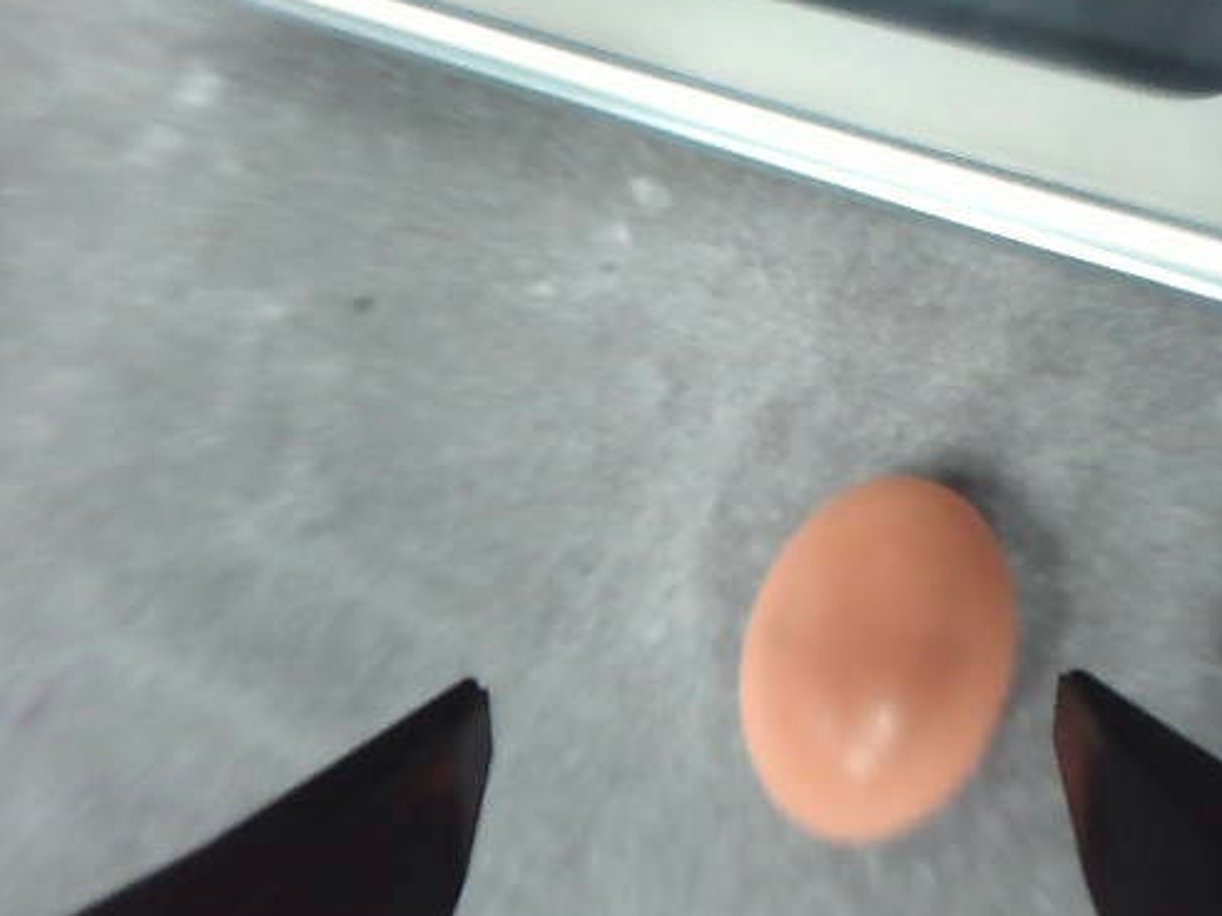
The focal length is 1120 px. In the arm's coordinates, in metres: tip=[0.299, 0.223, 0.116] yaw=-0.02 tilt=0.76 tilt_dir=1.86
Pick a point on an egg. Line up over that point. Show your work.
Egg: pixel (877, 655)
Going straight down, the gripper lands at: (867, 749)
Gap right in the picture ~ 0.002 m
Gap up in the picture ~ 0.013 m
Picture right, in the arm's axes = (cos(yaw), sin(yaw)) = (cos(-0.02), sin(-0.02)) = (1.000, -0.020)
Picture up, in the arm's axes = (-sin(yaw), cos(yaw)) = (0.020, 1.000)
Move = gap right * picture right + gap up * picture up = 0.002 * (1.000, -0.020) + 0.013 * (0.020, 1.000) = (0.002, 0.013) m
Goal = tip + move = (0.299, 0.223) + (0.002, 0.013) = (0.301, 0.236) m
Distance to move = sqrt(0.002**2 + 0.013**2) = 0.013 m
Lined up before the move (within 0.02 m)? 0.013 < 0.02, so yes
